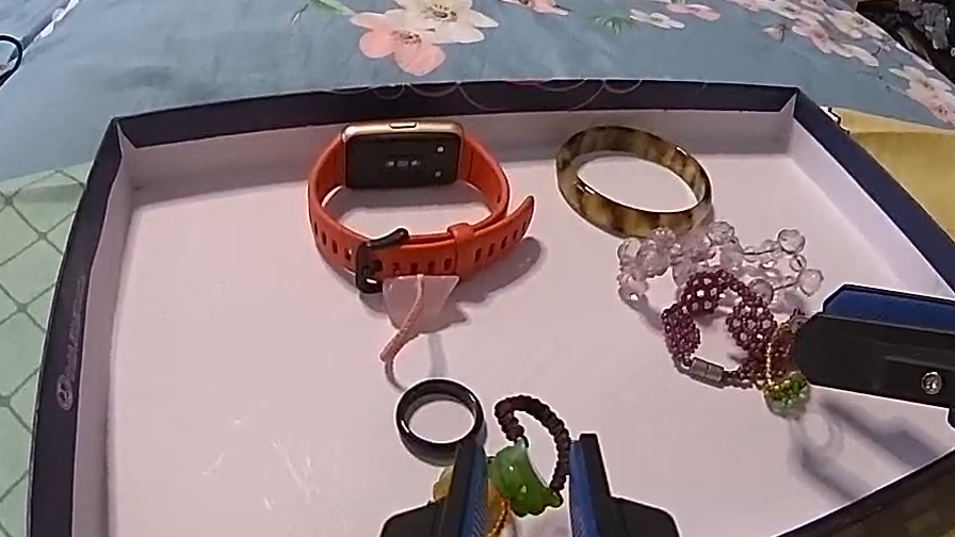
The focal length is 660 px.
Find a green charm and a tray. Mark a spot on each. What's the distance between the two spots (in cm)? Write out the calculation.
Green charm: at (514, 476), depth ~ 12.9 cm
Tray: at (217, 457), depth ~ 14.8 cm
Offset across the image ~ 7.5 cm
Depth offset = 14.8 - 12.9 = 1.9 cm
Distance = sqrt(offset across the image**2 + depth offset**2) = sqrt(7.5**2 + 1.9**2) = 7.7 cm
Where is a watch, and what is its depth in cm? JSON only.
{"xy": [371, 153], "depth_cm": 21.6}
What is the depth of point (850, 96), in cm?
58.7
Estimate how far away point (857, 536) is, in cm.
16.0
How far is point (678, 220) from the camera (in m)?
0.23
